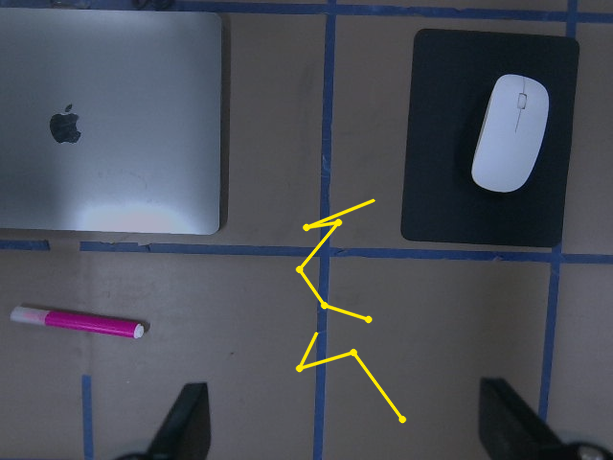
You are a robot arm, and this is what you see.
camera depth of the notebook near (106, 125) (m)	0.438
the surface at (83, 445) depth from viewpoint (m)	0.477
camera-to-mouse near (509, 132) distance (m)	0.425
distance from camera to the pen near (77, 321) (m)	0.454
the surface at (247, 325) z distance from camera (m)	0.464
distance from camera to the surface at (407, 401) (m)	0.473
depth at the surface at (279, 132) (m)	0.445
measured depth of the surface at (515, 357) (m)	0.469
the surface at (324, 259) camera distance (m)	0.458
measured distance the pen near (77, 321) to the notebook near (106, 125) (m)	0.200
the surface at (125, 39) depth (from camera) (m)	0.431
